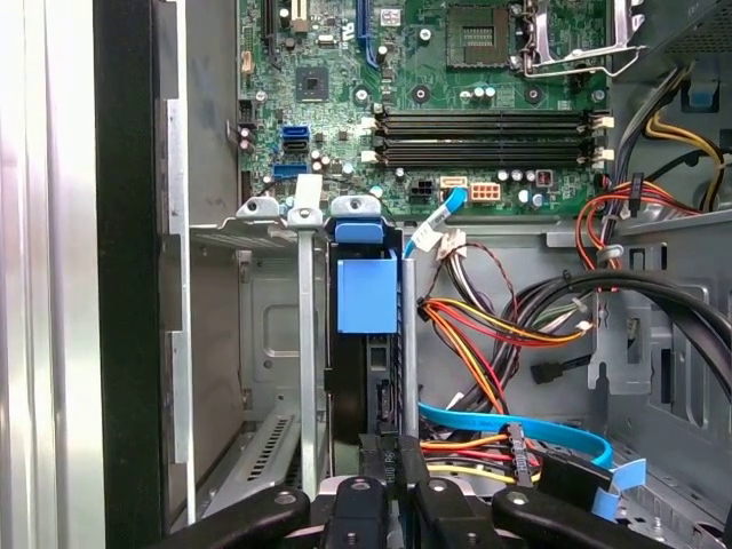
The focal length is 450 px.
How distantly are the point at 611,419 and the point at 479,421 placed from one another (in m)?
0.155

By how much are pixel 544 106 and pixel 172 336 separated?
0.908 feet

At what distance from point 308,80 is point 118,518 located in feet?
0.869

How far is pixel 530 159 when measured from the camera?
299 mm

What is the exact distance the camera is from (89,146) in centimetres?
31.9

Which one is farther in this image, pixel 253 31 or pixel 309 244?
pixel 253 31

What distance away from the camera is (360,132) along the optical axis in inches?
11.88

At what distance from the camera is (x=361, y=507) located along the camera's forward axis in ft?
0.326

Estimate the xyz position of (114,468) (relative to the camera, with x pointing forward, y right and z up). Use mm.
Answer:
(145, -81, -61)

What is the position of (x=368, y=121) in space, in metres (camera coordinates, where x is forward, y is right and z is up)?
(0.283, 0.002, 0.100)

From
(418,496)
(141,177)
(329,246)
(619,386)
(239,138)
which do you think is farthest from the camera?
(239,138)

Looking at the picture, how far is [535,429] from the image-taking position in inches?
7.60

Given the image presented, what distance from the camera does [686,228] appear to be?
0.231m

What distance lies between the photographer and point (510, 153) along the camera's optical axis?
11.77 inches

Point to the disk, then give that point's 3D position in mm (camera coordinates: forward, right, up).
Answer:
(366,344), at (166, 0, -24)

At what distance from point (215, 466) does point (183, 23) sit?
0.656 feet

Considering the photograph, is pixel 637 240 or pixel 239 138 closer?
pixel 637 240

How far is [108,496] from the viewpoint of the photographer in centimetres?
14.5
